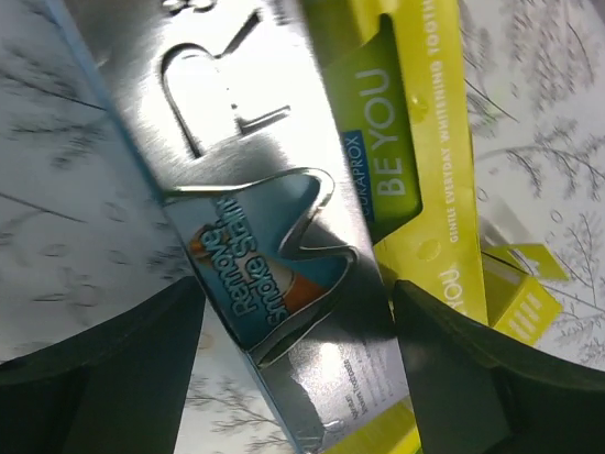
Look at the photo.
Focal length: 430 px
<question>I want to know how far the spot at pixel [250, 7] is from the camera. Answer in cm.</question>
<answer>roughly 9.1cm</answer>
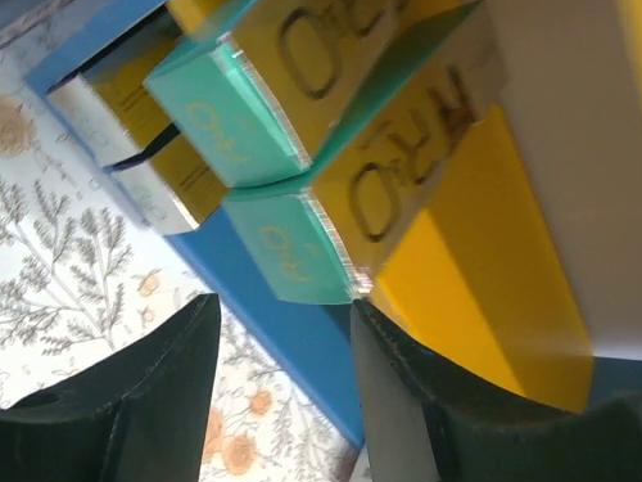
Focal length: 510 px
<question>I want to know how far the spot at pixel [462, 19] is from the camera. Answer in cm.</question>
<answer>roughly 24.0cm</answer>
